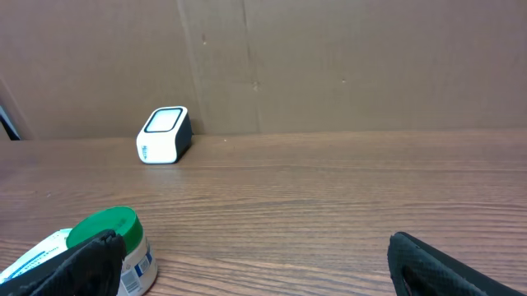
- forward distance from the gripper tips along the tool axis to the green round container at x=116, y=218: 5.8 in
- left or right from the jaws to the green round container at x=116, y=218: Left
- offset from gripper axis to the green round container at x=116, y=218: 6.0 in left, then 4.4 in down
